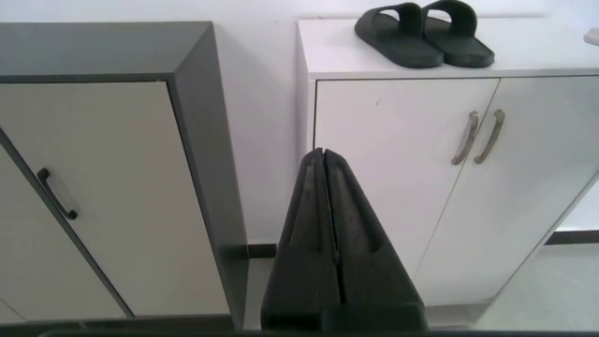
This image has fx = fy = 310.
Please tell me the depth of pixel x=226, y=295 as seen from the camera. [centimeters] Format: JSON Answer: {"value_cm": 71.1}
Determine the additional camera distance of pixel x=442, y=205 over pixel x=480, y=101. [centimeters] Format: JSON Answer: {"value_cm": 12.2}
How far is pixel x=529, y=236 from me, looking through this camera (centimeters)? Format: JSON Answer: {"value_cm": 63.4}
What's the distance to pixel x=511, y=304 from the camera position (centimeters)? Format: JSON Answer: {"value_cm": 84.9}
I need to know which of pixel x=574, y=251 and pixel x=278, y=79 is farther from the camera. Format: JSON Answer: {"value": "pixel x=574, y=251"}
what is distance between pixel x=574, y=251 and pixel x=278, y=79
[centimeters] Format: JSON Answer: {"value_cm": 106.2}
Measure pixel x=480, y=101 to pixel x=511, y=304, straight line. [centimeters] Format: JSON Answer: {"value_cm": 71.9}
